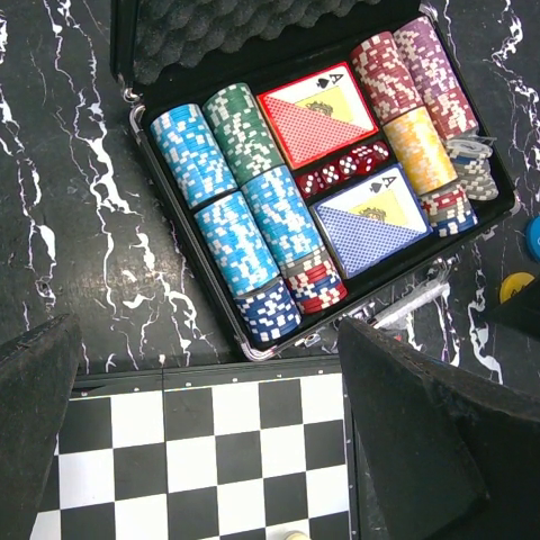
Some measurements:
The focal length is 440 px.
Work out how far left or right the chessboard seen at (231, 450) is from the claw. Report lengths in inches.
0.6in to the right.

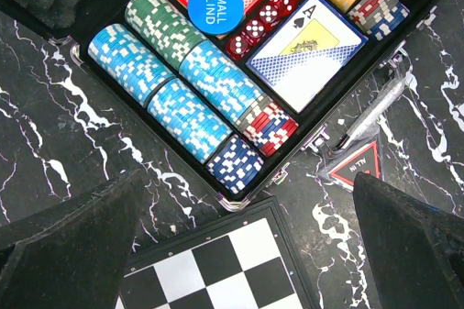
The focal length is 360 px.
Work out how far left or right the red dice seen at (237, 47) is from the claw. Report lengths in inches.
0.5in to the left.

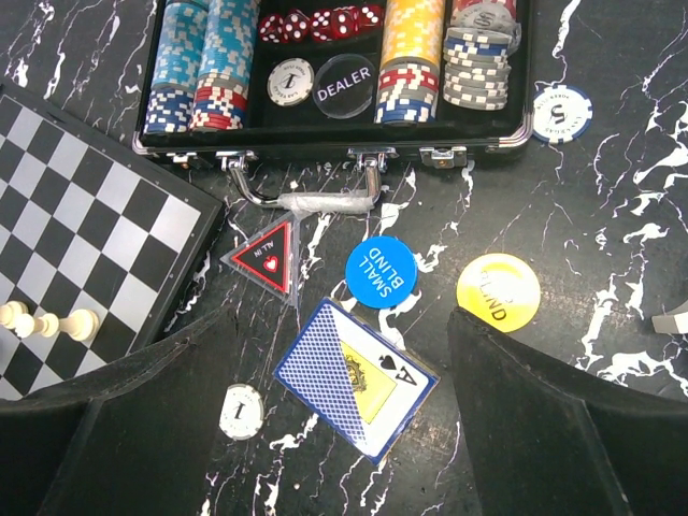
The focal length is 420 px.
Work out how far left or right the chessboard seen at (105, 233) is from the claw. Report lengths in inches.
7.8in to the left.

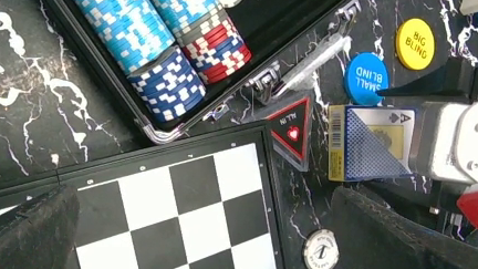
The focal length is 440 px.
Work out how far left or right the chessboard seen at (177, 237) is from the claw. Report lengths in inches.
0.8in to the left.

